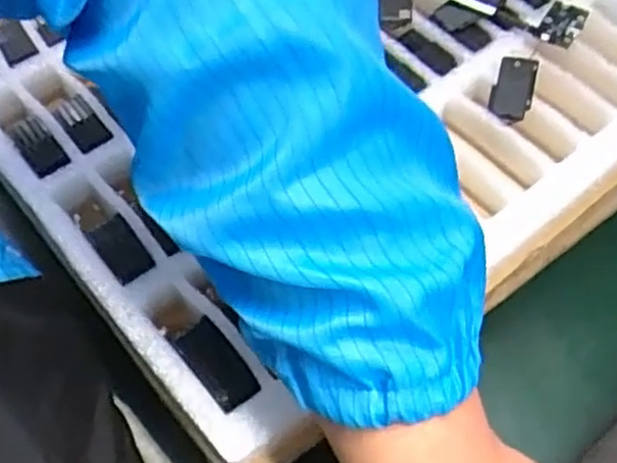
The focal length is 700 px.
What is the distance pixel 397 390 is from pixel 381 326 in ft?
0.067

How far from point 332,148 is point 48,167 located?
8.29 inches

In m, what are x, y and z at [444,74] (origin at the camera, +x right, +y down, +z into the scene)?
(0.073, -0.085, 0.384)

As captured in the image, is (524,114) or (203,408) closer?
(203,408)

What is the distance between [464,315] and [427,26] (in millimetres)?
233

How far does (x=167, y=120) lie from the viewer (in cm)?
20.4

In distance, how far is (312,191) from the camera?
0.205m

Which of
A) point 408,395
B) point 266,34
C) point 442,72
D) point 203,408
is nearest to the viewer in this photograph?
point 266,34

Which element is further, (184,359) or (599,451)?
(599,451)

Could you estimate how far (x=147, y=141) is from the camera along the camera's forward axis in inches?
8.42

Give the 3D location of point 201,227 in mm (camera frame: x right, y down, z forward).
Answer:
(-33, -1, 214)

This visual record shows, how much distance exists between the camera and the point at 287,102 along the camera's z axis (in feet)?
0.646

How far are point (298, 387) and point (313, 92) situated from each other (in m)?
0.099

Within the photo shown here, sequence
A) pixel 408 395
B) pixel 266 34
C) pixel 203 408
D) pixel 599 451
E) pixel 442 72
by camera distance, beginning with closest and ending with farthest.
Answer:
pixel 266 34
pixel 408 395
pixel 203 408
pixel 599 451
pixel 442 72

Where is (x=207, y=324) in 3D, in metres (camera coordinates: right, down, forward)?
(-0.045, 0.041, 0.309)

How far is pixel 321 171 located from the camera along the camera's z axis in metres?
0.205

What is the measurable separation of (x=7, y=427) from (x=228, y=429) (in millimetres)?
83

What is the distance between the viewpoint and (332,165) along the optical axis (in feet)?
0.675

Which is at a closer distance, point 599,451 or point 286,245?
point 286,245

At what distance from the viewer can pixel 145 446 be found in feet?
1.215

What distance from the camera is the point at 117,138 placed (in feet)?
1.203

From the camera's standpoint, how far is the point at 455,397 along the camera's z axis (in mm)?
224
